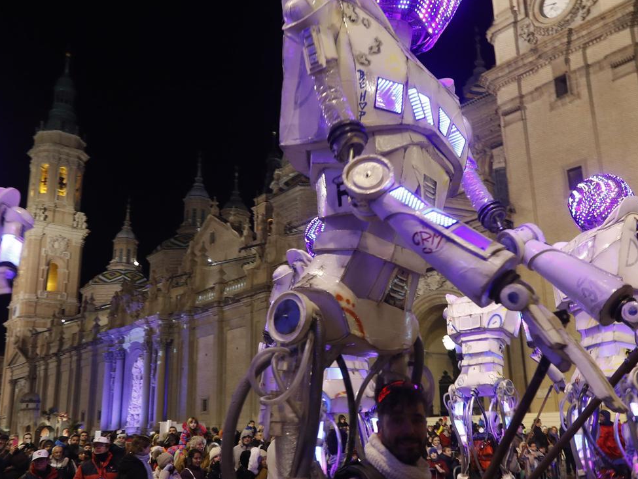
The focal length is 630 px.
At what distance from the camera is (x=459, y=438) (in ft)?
27.9

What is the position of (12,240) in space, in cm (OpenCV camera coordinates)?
(-294, 2, 639)

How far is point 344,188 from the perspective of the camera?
159 inches

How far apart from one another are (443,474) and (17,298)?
56.3 m

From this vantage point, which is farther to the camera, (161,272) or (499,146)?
(161,272)

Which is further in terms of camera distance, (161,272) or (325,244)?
(161,272)

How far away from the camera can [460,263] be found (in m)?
3.36

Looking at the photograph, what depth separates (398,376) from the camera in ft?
13.9

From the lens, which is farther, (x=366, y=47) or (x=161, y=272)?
(x=161, y=272)

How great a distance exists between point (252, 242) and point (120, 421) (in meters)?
16.0

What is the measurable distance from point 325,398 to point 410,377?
2.63 ft

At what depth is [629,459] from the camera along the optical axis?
480cm

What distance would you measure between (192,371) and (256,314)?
716cm

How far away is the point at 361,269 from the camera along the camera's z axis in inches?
160

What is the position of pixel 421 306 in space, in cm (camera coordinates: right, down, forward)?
(429, 279, 2542)

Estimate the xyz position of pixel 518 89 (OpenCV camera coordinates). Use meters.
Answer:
(7.15, -5.31, 21.98)

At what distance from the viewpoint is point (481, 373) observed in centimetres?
807

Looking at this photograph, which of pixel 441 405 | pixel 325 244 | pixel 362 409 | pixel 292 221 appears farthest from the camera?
pixel 292 221

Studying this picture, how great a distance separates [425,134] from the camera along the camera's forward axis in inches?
175

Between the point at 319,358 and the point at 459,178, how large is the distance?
2.03 m

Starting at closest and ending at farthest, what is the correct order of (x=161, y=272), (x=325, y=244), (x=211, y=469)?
(x=325, y=244) → (x=211, y=469) → (x=161, y=272)

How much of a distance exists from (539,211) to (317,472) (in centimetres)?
1830

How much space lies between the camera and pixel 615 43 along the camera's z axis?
19.7 m
